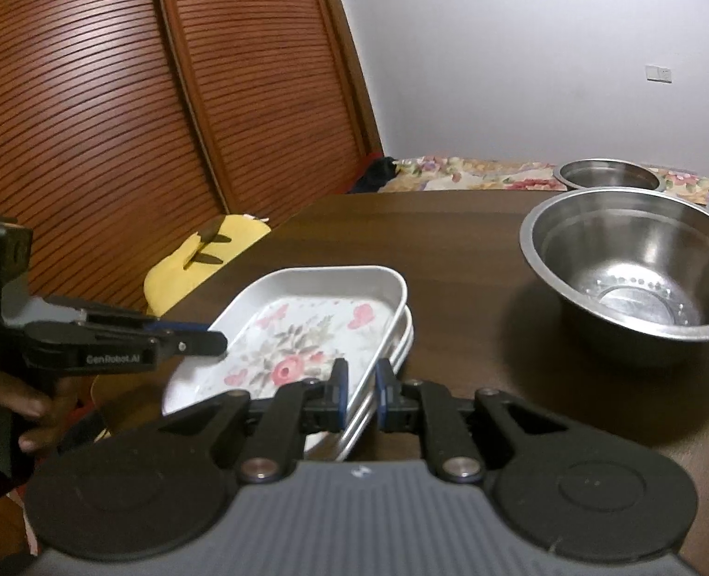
Find the smaller steel bowl and give the pixel.
Answer: <609, 174>
How far do you reckon the large steel bowl at <640, 270> is from the surface at <652, 267>? (in centimetres)
Answer: 1.2 cm
